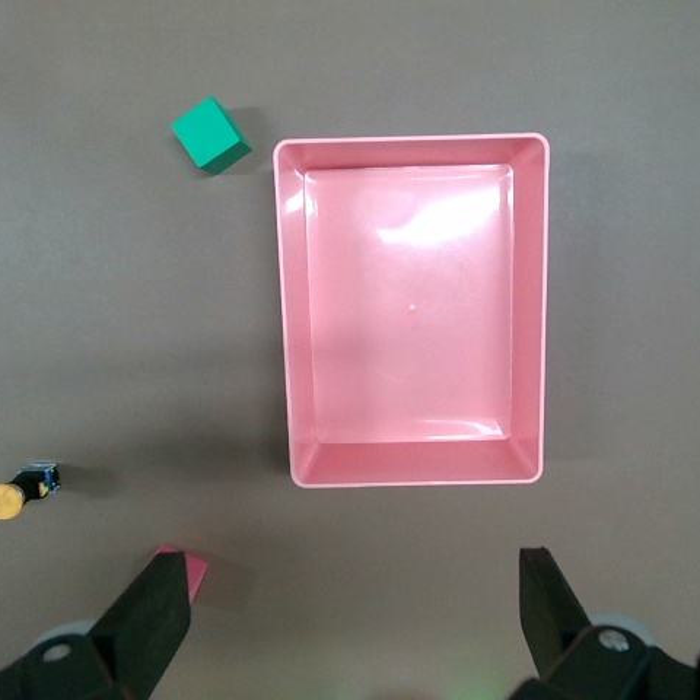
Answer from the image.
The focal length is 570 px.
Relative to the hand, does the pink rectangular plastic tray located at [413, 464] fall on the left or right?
Right
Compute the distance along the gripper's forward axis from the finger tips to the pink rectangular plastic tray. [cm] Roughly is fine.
41 centimeters
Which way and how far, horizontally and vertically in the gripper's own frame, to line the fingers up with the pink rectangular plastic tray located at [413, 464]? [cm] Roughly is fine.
Right: 4 centimeters; down: 10 centimeters
